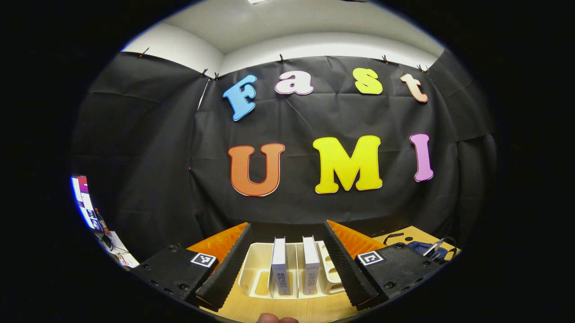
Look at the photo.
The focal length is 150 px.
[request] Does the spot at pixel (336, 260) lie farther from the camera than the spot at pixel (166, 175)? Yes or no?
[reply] No.
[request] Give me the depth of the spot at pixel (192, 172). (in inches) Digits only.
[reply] 25.2
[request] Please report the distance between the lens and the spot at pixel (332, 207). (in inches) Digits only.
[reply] 23.2
